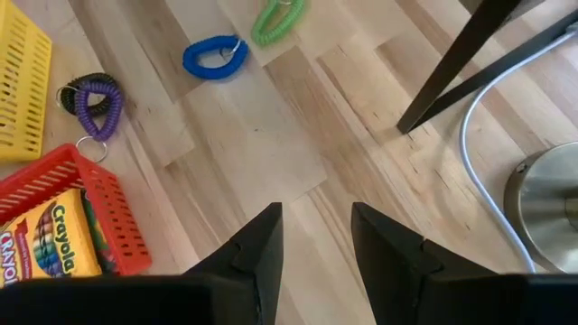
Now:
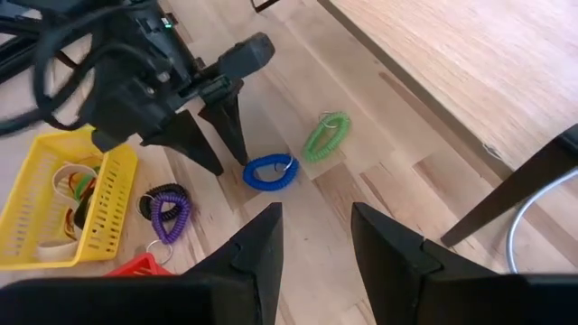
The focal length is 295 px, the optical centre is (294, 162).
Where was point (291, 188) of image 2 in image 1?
[239, 76]
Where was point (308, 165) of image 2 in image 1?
[258, 49]
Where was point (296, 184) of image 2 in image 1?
[245, 71]
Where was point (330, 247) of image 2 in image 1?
[281, 138]
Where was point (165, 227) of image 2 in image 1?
[96, 123]
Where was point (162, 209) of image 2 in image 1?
[89, 102]
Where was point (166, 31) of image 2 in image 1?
out of view
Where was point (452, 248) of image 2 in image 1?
[406, 135]
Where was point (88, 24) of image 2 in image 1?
moved
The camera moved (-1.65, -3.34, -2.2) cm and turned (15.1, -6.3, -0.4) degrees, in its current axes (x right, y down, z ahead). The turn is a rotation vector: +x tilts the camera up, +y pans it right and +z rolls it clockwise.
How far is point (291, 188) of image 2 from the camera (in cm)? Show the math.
Match in image 1: (239, 76)
Lens distortion: small
Without the rotation = (239, 76) rotated by (-15.1, 6.3, 0.4) degrees = (274, 156)
Parallax in y = 156 - 188 = -32 px
Pixels from centre = 156 - 162 = -6 px
Depth = (focal length × move down - pixels from centre × move ahead) / parallax = (295 × (-3.34) - (-6) × (-2.2)) / (-32) = (-985.3 - 13.2) / (-32) = -998.5 / (-32) = 31.2 cm
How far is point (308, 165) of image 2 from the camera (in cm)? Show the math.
Match in image 1: (258, 49)
Lens distortion: small
Without the rotation = (258, 49) rotated by (-15.1, 6.3, 0.4) degrees = (292, 132)
Parallax in y = 132 - 165 = -33 px
Pixels from centre = 132 - 162 = -30 px
Depth = (focal length × move down - pixels from centre × move ahead) / parallax = (295 × (-3.34) - (-30) × (-2.2)) / (-33) = (-985.3 - 66) / (-33) = -1051.3 / (-33) = 31.9 cm
